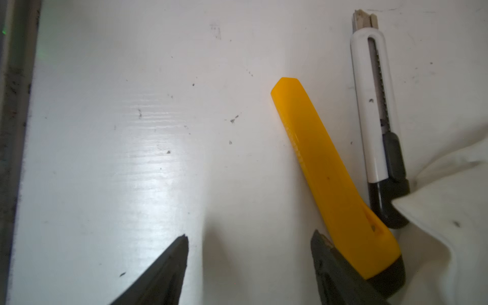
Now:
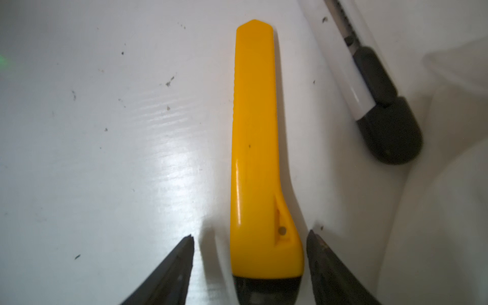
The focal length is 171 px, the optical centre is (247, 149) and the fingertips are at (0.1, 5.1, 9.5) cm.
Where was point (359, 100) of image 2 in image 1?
[377, 169]
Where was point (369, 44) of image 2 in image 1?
[396, 132]
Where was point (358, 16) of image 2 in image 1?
[394, 107]
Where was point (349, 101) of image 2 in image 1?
[368, 167]
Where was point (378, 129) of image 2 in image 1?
[383, 196]
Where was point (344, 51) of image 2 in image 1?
[377, 128]
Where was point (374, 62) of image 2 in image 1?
[396, 146]
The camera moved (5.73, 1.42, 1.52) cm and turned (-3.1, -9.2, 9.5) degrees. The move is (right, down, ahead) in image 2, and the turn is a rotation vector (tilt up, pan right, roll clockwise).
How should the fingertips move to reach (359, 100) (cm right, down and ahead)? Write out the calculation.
In image 1: (377, 169)
Lens distortion: small
Corrected for the turn = (377, 169) rotated by (3.1, 9.2, -9.5) degrees = (428, 135)
Parallax in x = 428 - 359 = 69 px
Pixels from centre = 428 - 247 = 181 px
Depth = (focal length * move right - pixels from centre * move ahead) / parallax = (171 * 5.73 - 181 * 1.52) / 69 = (979.83 - 275.12) / 69 = 704.71 / 69 = 10.2 cm
Right of the camera ~ 6.7 cm
Down from the camera ~ -2.7 cm
From the fingertips = (right, down, depth) - fingertips = (6.7, -2.7, 10.2) - (0.1, 5.1, 9.5) = (6.6, -7.8, 0.7) cm
If I closed now, would that point be between the fingertips? no
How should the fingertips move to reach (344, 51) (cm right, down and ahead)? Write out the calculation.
In image 1: (377, 128)
Lens distortion: small
Corrected for the turn = (377, 128) rotated by (3.1, 9.2, -9.5) degrees = (422, 87)
Parallax in x = 422 - 344 = 78 px
Pixels from centre = 422 - 247 = 175 px
Depth = (focal length * move right - pixels from centre * move ahead) / parallax = (171 * 5.73 - 175 * 1.52) / 78 = (979.83 - 266) / 78 = 713.83 / 78 = 9.2 cm
Right of the camera ~ 5.2 cm
Down from the camera ~ -4.9 cm
From the fingertips = (right, down, depth) - fingertips = (5.2, -4.9, 9.2) - (0.1, 5.1, 9.5) = (5.1, -10.0, -0.3) cm
If I closed now, would that point be between the fingertips? no
